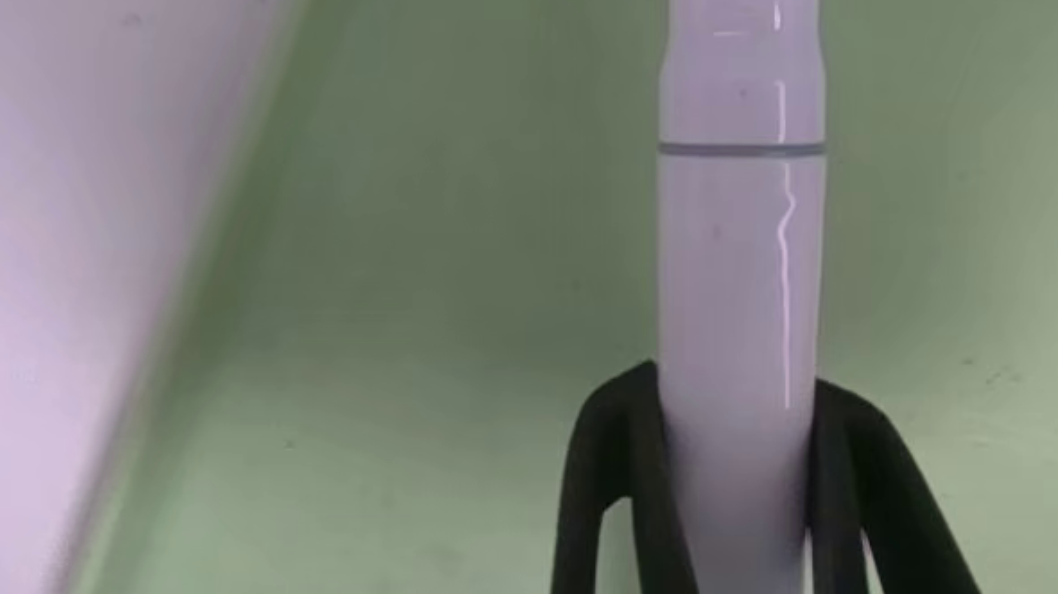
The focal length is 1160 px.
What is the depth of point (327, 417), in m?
0.155
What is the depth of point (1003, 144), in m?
0.146
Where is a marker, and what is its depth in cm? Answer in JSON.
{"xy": [739, 61], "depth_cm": 12.6}
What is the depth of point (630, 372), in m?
0.149
